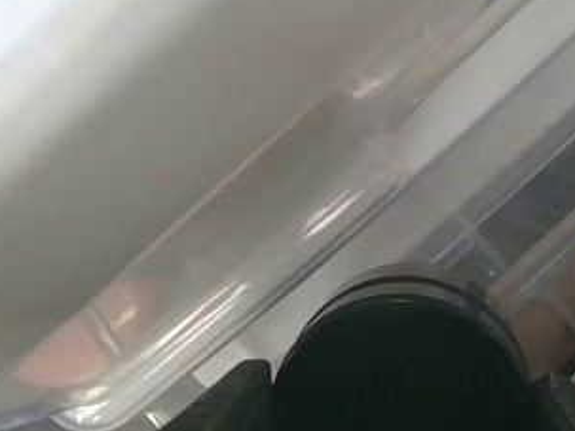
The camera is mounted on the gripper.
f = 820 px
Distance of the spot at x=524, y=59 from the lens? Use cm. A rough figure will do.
about 13cm
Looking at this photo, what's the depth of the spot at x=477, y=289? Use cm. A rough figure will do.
about 15cm
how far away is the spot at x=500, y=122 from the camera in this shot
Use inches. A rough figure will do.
about 8in
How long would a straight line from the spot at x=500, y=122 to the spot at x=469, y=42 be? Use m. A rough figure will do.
about 0.07m
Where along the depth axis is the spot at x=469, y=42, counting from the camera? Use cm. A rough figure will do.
about 13cm
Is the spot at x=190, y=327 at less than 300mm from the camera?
yep
